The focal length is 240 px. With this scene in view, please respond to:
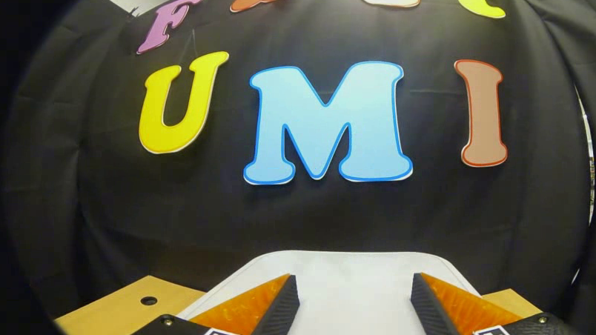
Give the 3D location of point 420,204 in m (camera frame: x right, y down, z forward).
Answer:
(0.253, 0.086, 0.438)

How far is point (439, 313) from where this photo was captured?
78 millimetres

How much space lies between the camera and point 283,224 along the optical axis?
19.28 inches

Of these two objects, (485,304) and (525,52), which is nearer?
(485,304)

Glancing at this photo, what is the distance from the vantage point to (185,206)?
546 millimetres

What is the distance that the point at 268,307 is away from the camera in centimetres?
10.5

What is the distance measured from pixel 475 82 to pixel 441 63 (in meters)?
0.10

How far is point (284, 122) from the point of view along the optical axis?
18.72 inches

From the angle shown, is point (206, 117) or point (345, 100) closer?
point (345, 100)

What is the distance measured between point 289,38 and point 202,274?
2.382 ft

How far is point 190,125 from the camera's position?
1.724ft

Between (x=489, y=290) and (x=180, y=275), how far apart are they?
0.90 metres

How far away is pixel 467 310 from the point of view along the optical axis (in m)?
0.07

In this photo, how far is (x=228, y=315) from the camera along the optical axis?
0.09 meters

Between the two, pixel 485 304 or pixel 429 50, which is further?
pixel 429 50

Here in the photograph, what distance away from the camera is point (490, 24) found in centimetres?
39.0

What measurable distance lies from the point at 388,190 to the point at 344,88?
0.25m

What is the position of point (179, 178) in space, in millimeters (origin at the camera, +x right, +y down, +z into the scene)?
(-307, 27, 549)

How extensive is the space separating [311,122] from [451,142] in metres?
0.30

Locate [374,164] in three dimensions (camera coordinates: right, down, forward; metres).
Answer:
(0.144, -0.006, 0.430)

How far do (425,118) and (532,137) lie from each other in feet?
1.10
